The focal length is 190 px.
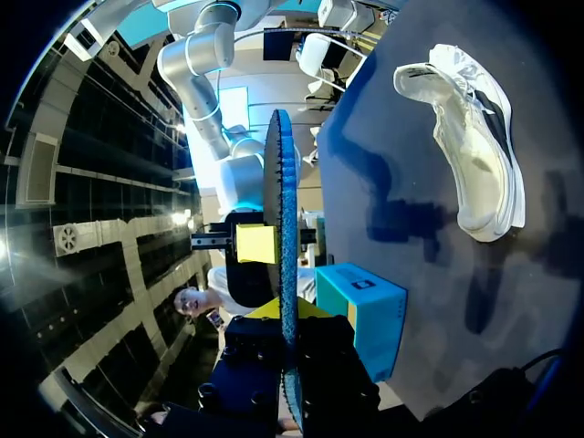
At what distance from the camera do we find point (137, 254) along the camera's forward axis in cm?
312.3

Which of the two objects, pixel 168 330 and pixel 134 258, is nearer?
pixel 134 258

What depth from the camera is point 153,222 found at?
3739mm

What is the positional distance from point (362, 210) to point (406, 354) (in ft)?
1.504

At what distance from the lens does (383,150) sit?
1.415ft

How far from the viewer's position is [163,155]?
4.002 metres

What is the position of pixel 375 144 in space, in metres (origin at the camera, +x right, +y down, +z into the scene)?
(0.235, -0.217, 0.463)

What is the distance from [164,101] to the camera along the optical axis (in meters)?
3.613

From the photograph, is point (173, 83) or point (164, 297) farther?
point (164, 297)

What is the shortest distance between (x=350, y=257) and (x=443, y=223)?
0.465m

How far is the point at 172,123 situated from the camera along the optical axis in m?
4.132

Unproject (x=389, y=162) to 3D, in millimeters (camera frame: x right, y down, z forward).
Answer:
(246, -150, 418)

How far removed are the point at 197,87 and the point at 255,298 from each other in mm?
467

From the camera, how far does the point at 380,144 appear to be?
43.8 cm

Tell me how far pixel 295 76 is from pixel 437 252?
2634 millimetres

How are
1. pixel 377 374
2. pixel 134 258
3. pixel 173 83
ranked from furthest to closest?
pixel 134 258, pixel 377 374, pixel 173 83

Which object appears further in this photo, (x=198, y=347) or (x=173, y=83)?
(x=198, y=347)

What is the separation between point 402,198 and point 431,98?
27.7cm

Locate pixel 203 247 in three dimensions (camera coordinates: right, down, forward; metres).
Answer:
(-0.088, 0.025, 0.183)

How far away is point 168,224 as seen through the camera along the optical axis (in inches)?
168.79

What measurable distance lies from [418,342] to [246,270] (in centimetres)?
41.9

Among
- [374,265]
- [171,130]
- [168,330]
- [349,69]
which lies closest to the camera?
[374,265]

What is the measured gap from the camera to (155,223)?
380.3 centimetres
